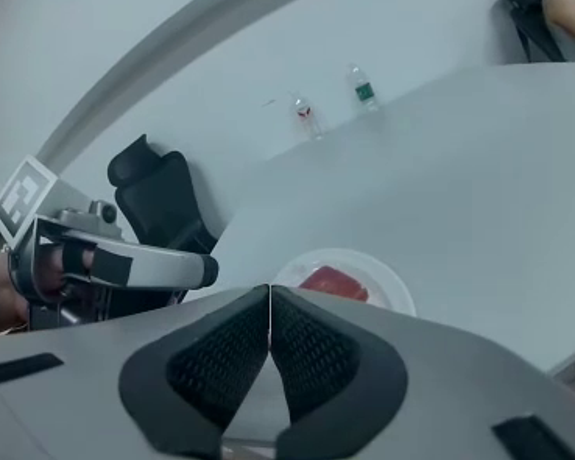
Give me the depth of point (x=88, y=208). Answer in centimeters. 17.4 centimeters
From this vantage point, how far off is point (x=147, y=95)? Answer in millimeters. 884 millimeters
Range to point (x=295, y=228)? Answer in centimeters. 40.9 centimeters
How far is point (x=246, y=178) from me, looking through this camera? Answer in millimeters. 1085 millimeters
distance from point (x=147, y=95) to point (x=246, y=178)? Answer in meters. 0.638 meters
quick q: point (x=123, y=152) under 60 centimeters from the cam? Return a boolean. false
